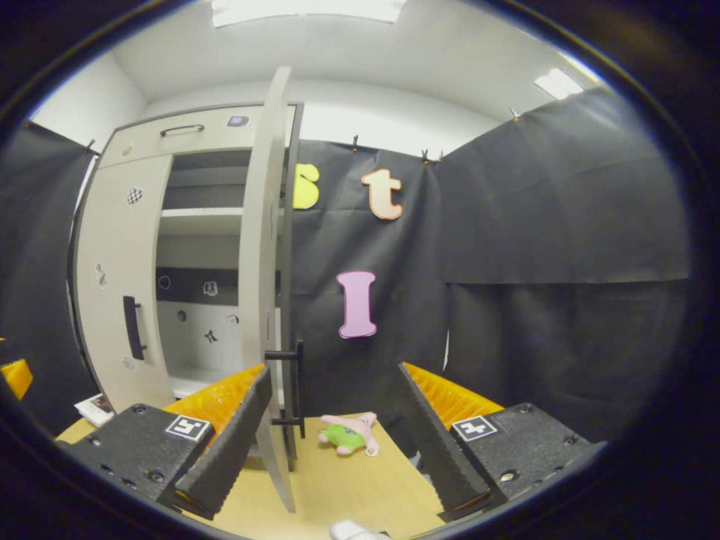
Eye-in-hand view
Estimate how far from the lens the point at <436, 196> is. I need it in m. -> 1.222
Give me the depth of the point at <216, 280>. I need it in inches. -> 26.5
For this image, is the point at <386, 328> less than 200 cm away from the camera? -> Yes
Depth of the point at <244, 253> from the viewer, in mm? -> 156
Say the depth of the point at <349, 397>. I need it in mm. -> 994
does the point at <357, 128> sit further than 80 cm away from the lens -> Yes
